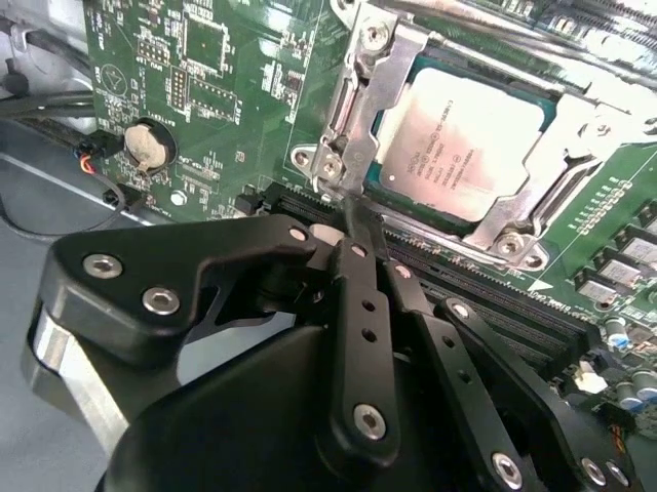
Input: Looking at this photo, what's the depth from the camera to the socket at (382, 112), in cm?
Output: 13.0
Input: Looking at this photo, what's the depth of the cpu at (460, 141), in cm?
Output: 12.6
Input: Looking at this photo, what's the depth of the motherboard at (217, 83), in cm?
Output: 15.1
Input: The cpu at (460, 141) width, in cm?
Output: 4.4
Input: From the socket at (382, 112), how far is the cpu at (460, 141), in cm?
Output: 2.6
